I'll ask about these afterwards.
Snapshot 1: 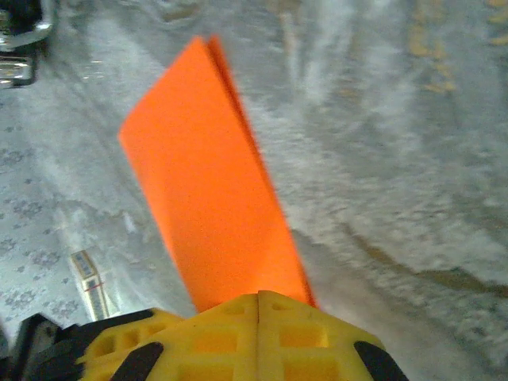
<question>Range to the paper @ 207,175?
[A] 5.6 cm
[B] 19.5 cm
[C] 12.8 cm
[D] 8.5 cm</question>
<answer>C</answer>
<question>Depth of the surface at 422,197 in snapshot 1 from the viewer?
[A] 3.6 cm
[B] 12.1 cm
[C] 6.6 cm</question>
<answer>C</answer>
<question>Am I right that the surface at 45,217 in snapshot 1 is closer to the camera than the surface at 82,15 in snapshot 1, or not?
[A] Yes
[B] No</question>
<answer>B</answer>
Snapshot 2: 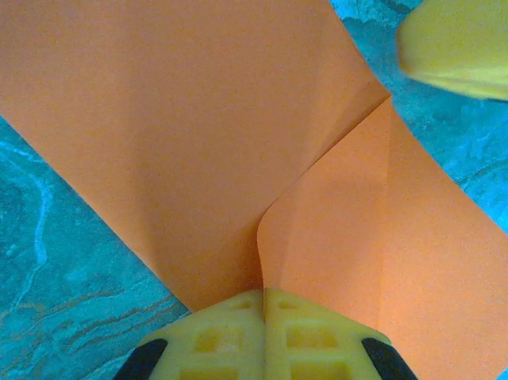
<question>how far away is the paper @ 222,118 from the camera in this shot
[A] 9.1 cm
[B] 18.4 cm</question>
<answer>A</answer>
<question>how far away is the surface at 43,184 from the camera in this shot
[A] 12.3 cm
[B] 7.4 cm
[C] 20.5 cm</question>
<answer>B</answer>
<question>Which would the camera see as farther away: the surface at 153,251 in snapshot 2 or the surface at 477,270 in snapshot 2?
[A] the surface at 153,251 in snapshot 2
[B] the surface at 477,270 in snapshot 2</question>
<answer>B</answer>
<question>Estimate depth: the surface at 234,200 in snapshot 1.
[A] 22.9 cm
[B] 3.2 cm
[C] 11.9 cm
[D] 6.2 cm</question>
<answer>C</answer>
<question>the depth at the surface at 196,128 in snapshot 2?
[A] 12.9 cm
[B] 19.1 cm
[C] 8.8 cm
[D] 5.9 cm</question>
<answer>C</answer>
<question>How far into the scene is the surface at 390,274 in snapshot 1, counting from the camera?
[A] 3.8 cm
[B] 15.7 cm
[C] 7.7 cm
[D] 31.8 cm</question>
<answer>C</answer>
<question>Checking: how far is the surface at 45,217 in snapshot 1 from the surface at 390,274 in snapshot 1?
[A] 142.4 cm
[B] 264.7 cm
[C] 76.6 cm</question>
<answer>C</answer>
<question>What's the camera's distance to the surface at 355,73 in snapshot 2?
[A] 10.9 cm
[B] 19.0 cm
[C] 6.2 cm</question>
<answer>A</answer>
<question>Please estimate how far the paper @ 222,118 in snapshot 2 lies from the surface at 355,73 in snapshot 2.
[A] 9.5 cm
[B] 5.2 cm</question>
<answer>B</answer>
